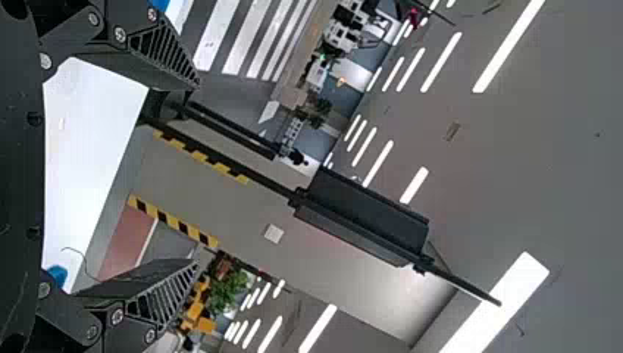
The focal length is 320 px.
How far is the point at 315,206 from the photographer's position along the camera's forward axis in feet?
5.278

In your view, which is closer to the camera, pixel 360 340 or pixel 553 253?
pixel 553 253

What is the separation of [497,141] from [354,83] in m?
8.449

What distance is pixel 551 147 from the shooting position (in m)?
2.368

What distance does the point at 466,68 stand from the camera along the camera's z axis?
183.13 inches

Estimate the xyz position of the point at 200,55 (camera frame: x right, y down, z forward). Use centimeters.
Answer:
(-82.6, -88.5, 234.3)

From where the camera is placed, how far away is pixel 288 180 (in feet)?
8.131

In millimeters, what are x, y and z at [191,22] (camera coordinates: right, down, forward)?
(-762, -962, 2000)

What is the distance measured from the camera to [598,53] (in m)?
2.391

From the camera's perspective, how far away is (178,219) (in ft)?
7.898

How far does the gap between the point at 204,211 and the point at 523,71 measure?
334.5 centimetres

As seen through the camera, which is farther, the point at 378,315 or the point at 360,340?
the point at 360,340

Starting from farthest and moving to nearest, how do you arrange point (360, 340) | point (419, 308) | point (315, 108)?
point (315, 108) > point (360, 340) > point (419, 308)

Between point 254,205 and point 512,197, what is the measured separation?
2.012 m

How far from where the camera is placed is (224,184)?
91.61 inches

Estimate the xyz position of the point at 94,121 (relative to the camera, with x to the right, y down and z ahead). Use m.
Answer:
(-0.288, -0.071, 0.418)

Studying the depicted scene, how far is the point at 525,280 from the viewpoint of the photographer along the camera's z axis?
199.5 cm

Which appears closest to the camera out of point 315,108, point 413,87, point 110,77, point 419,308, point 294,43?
point 110,77

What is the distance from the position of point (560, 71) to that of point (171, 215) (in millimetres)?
3420

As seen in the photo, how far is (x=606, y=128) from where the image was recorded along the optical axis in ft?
6.627

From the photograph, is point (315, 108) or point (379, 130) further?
point (315, 108)

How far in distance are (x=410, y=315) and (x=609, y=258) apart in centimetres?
135.2

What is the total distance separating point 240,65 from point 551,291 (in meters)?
3.221
